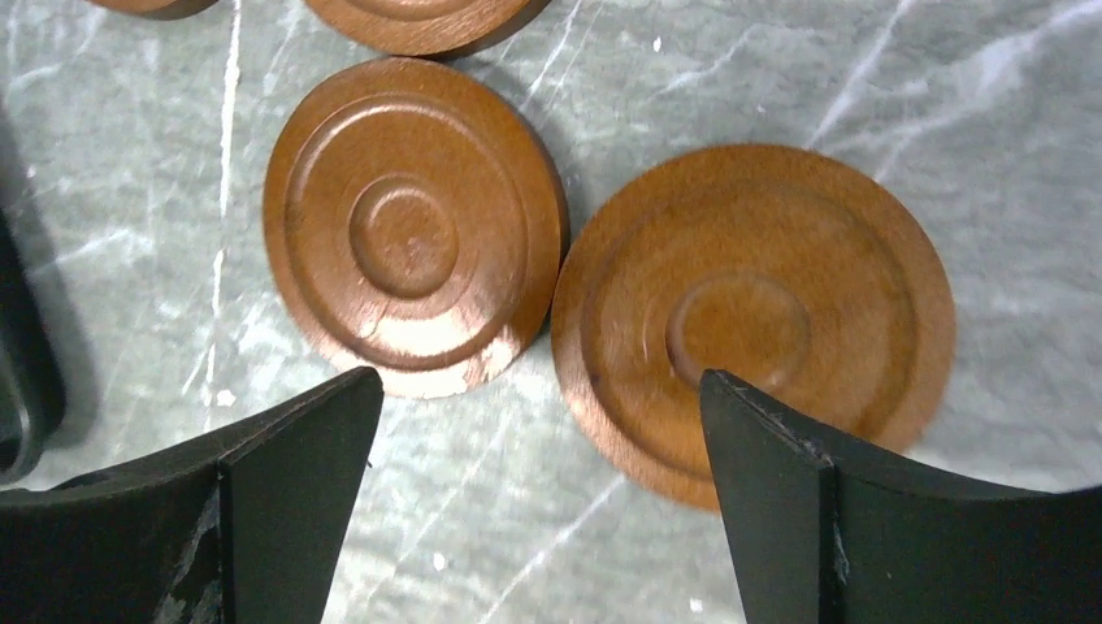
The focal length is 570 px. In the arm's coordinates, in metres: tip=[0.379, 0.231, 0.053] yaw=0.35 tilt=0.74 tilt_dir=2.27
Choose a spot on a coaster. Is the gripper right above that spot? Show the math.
Coaster: at (751, 267)
Where the gripper would land: (569, 354)
Offset right in the picture ≈ 0.052 m
Offset up in the picture ≈ 0.029 m
Picture right, in the arm's axes = (cos(yaw), sin(yaw)) = (cos(0.35), sin(0.35)) = (0.939, 0.343)
Picture up, in the arm's axes = (-sin(yaw), cos(yaw)) = (-0.343, 0.939)
Move = offset right × picture right + offset up × picture up = 0.052 × (0.939, 0.343) + 0.029 × (-0.343, 0.939) = (0.039, 0.045) m
Goal = tip + move = (0.379, 0.231) + (0.039, 0.045) = (0.418, 0.276) m
Distance to move = √(0.039² + 0.045²) = 0.060 m
Lined up (within 0.02 m)? 0.060 ≥ 0.02, so no
